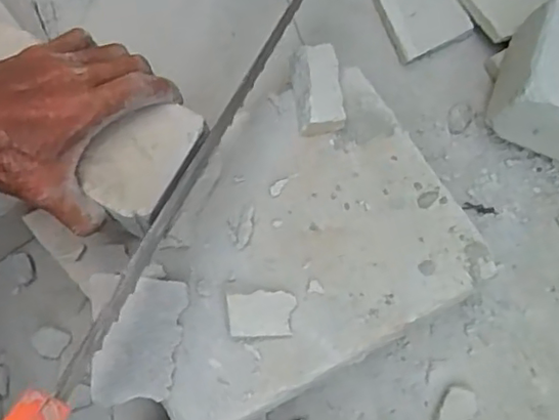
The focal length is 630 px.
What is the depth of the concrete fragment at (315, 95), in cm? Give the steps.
Edges: (311, 45), (324, 133)
Real size ~ 6.7 cm
Size in the image = sqrt((324 - 311)**2 + (133 - 45)**2) = 89 px
Depth = focal length * real size / size in the image = 630 * 6.7 / 89 = 47.4 cm
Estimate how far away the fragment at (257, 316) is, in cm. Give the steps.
Edges: (226, 306), (296, 306)
Real size ~ 4.6 cm
Size in the image = 296 - 226 = 70 px
Depth = focal length * real size / size in the image = 630 * 4.6 / 70 = 41.4 cm
